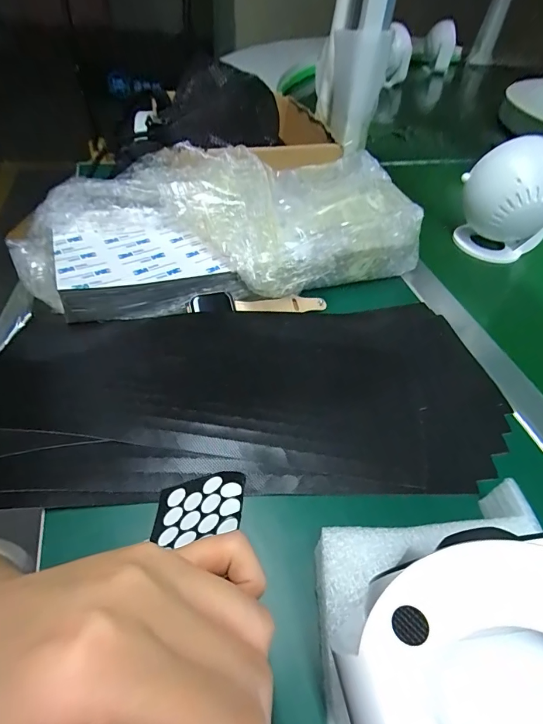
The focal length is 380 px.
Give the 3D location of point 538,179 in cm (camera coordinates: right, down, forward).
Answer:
(28.2, -19.2, 40.7)

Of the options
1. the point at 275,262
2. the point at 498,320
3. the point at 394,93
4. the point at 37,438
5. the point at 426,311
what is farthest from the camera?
the point at 394,93

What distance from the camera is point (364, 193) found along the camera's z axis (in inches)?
16.18

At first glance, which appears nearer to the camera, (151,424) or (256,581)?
(256,581)

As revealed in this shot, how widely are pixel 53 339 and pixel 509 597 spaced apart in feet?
1.139

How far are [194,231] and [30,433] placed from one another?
0.226 m

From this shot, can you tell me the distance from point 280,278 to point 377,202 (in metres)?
0.144

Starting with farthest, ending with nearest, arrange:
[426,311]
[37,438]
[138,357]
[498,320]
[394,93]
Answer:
[394,93] > [498,320] > [426,311] > [138,357] > [37,438]

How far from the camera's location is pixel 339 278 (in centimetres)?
39.7

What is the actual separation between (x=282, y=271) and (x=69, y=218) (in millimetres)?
204

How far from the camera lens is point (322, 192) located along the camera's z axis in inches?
16.61

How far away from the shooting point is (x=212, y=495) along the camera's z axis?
17.3cm

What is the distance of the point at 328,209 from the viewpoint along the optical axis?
40.5 cm

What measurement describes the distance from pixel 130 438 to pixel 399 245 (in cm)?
31.1

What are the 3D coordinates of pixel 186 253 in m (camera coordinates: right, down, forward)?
(-0.079, -0.101, 0.368)

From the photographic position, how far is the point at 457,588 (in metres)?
0.101

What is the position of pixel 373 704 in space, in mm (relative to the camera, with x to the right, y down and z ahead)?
(29, 99, 104)

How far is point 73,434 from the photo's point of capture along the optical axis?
0.258 meters

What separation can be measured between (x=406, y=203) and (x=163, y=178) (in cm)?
24.2

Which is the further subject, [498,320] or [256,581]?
[498,320]

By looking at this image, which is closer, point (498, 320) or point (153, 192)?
point (153, 192)

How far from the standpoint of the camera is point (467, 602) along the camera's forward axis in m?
0.099

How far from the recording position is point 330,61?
527mm
